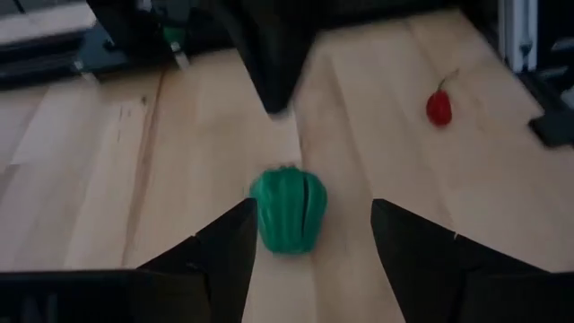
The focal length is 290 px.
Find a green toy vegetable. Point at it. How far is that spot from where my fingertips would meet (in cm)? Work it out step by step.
Where the fingertips would meet: pixel (316, 215), depth ≈ 11.0 cm
Green toy vegetable: pixel (288, 191), depth ≈ 17.4 cm
Ahead = object depth - fingertip depth = 17.4 - 11.0 = 6.4 cm
Right of the fingertips ≈ -1.1 cm
Down from the fingertips ≈ -0.3 cm
Total distance = √(ahead² + right² + down²) = √(6.4² + (-1.1)² + (-0.3)²) = 6.5 cm
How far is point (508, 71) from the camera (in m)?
0.269
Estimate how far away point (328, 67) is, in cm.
30.0
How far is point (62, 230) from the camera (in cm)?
22.9
